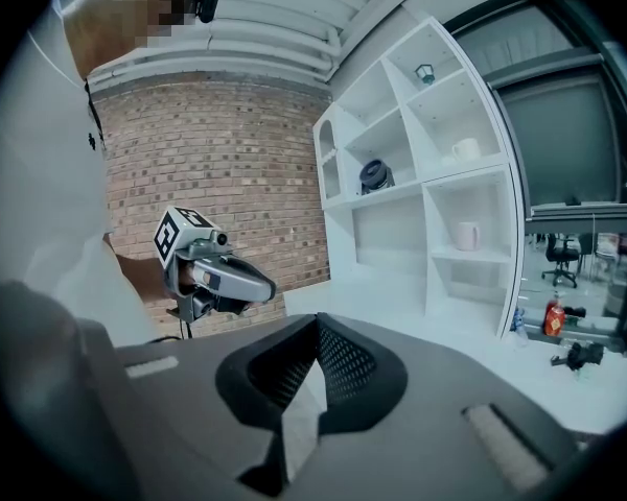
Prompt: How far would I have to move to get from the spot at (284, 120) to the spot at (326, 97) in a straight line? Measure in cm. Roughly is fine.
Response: 60 cm

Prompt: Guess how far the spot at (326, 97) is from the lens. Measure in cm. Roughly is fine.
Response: 115 cm

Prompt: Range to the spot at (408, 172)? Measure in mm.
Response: 699 mm

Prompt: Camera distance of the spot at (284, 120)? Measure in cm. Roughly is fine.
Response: 102 cm

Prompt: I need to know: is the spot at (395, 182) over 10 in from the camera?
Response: Yes

